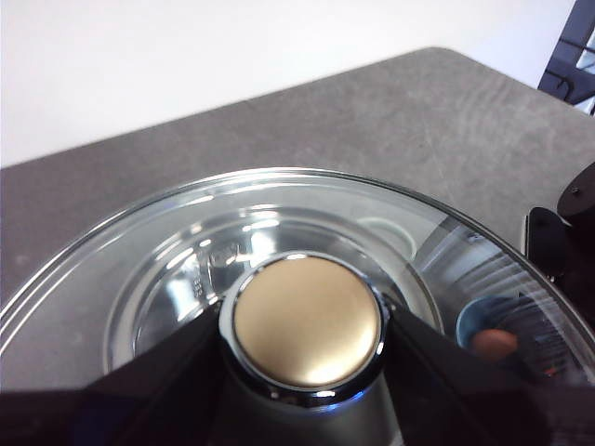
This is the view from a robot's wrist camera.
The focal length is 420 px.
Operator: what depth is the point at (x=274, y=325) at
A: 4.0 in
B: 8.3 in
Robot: A
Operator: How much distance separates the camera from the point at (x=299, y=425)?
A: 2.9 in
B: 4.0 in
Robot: B
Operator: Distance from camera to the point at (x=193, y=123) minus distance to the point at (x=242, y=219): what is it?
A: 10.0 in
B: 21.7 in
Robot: B
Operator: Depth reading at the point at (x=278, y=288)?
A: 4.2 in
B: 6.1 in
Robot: A
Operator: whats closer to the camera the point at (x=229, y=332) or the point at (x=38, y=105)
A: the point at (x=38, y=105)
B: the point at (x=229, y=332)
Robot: B
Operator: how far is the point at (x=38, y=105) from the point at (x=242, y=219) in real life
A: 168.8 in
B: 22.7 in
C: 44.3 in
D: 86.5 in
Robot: B
